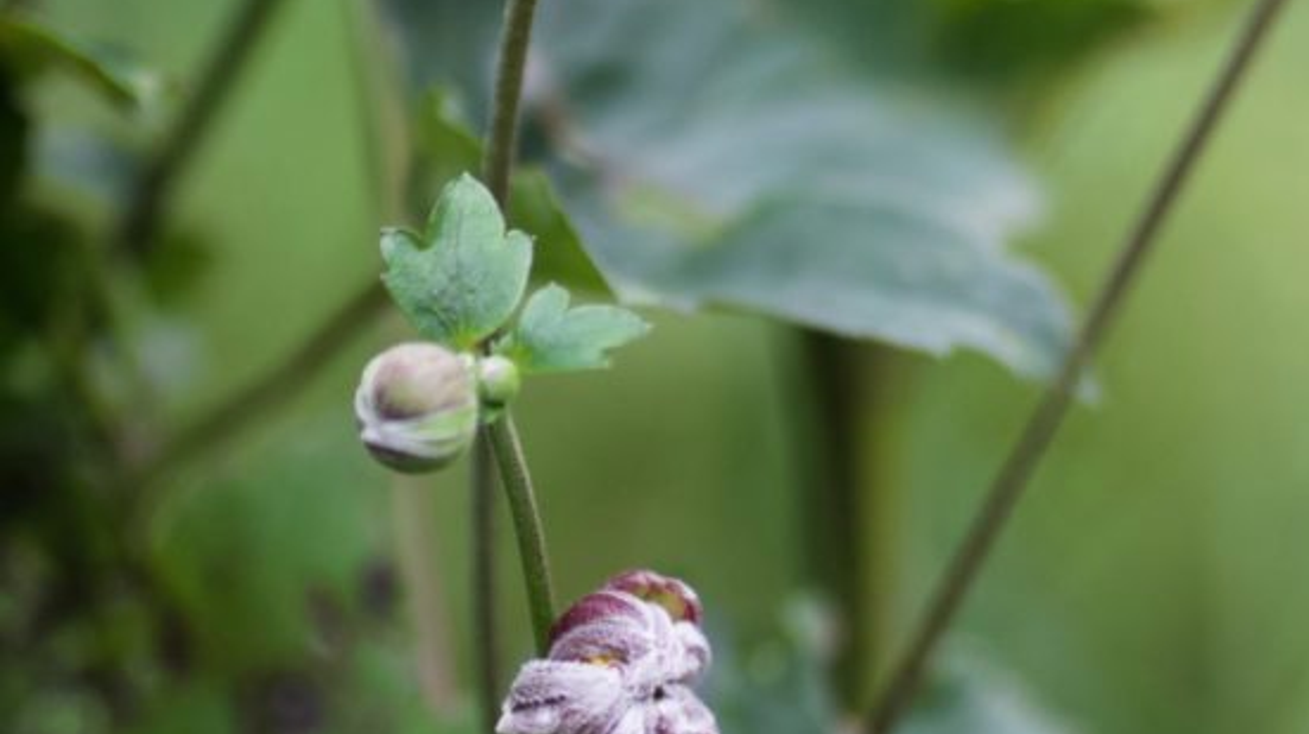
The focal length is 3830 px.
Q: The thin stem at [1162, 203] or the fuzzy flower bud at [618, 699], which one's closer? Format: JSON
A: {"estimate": "fuzzy flower bud"}
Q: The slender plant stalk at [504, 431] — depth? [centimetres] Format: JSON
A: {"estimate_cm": 28.3}
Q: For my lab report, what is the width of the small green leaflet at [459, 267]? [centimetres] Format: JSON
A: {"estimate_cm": 1.2}
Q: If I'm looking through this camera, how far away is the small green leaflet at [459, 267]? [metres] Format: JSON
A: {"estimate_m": 0.284}
